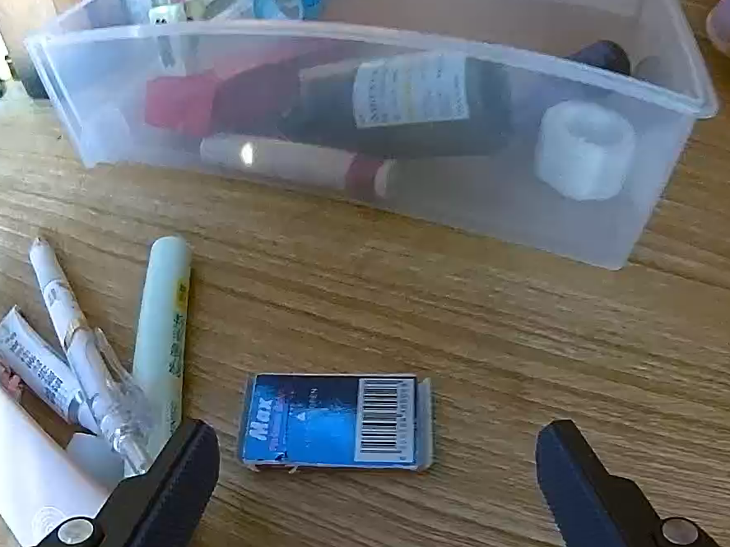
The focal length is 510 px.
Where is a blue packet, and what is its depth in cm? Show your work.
Pixel: (299, 419)
Opposite edges: (241, 420), (431, 423)
Apparent span = √((431 - 241)² + (423 - 420)²) = 190 px
Physical span ≈ 5.2 cm
Distance = focal length × physical span / apparent span = 510 × 5.2 / 190 = 14.0 cm
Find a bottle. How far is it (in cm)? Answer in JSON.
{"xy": [431, 104], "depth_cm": 13.9}
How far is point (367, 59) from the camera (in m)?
0.13
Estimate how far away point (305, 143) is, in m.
0.17
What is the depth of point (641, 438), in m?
0.13
